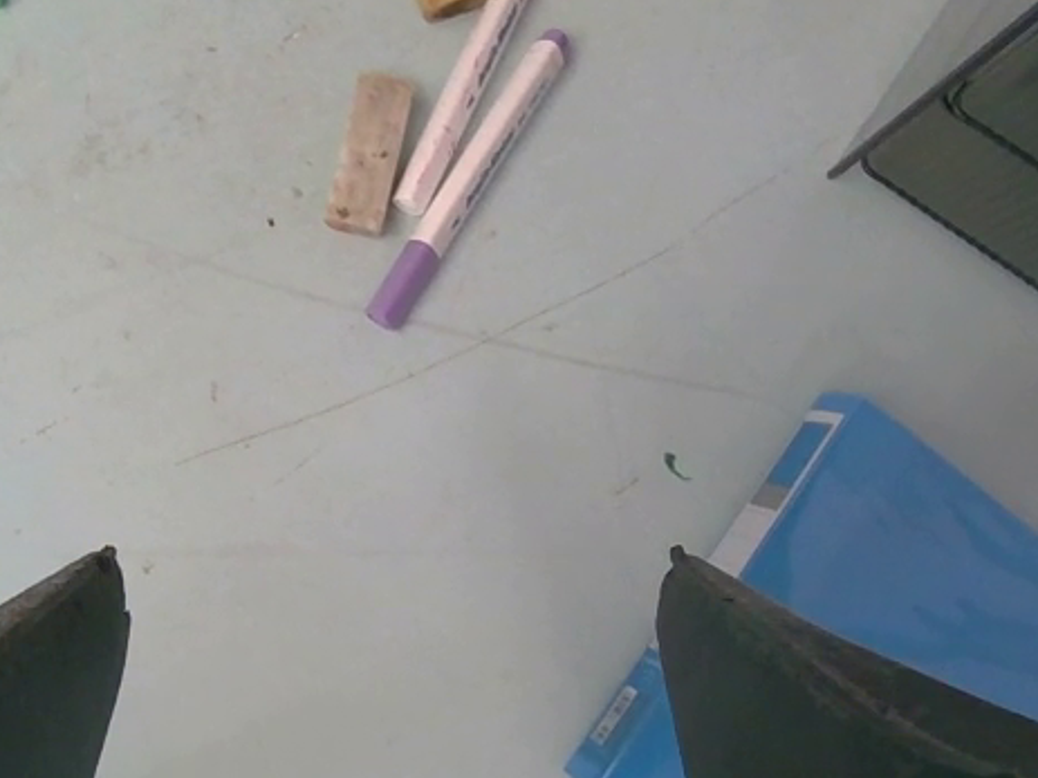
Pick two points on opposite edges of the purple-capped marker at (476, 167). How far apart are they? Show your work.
True span ≈ 12.1 cm
Edges: (379, 325), (559, 33)
Span in pixels = √((559 - 379)² + (325 - 33)²) = 343 px
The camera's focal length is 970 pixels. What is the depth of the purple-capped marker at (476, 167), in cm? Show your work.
Depth = focal length · true span / span in pixels = 970 · 12.1 / 343 = 34.2 cm
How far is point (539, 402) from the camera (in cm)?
33.6
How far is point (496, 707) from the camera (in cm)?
32.5
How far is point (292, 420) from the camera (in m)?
0.33
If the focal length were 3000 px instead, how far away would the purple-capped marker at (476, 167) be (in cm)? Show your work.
Depth = focal length · true span / span in pixels = 3000 · 12.1 / 343 = 105.8 cm
